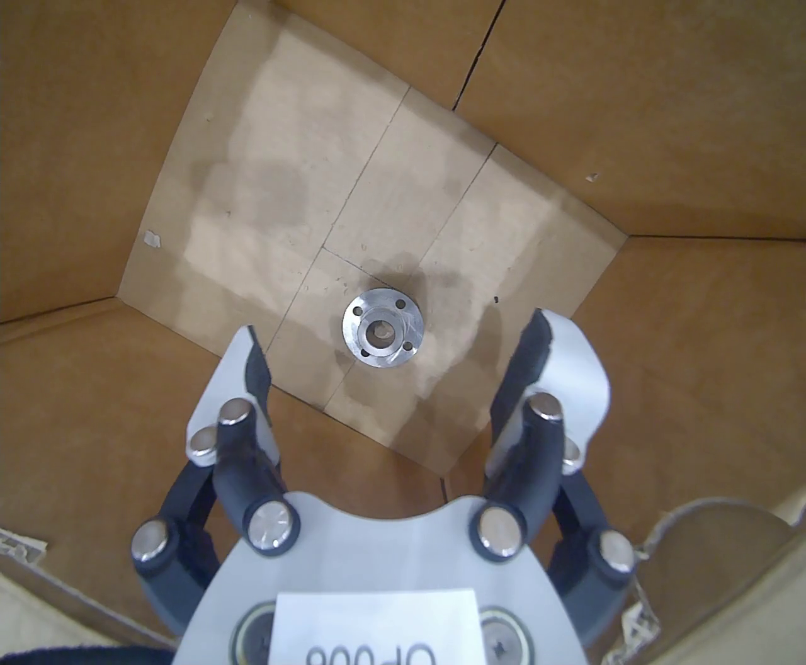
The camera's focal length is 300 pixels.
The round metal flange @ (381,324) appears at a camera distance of 20.7 cm.
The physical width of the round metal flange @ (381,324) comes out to 5.4 cm.
